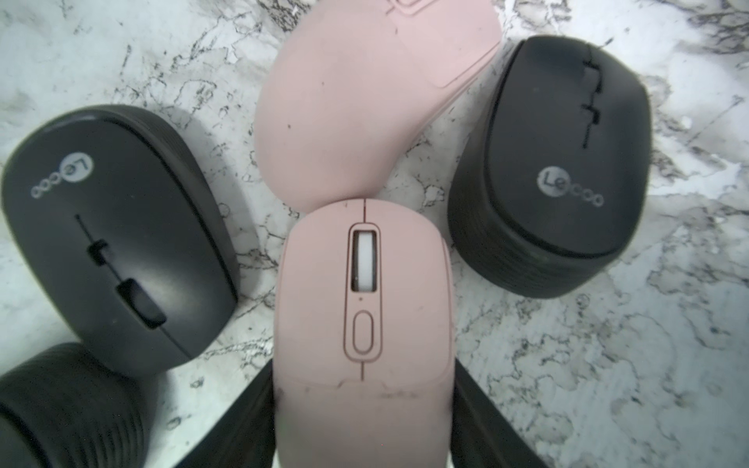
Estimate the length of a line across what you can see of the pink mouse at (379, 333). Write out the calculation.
True size ≈ 4.8 cm
Endpoints: (275, 333), (453, 333)
Size in pixels = 453 − 275 = 178 px
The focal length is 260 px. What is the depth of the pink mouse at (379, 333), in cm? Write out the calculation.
Depth = focal length × true size / size in pixels = 260 × 4.8 / 178 = 7.0 cm
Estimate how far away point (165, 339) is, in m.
0.090
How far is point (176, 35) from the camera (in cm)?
12.0
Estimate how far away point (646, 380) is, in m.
0.101
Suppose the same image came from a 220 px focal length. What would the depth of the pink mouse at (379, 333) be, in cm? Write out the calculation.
Depth = focal length × true size / size in pixels = 220 × 4.8 / 178 = 5.9 cm
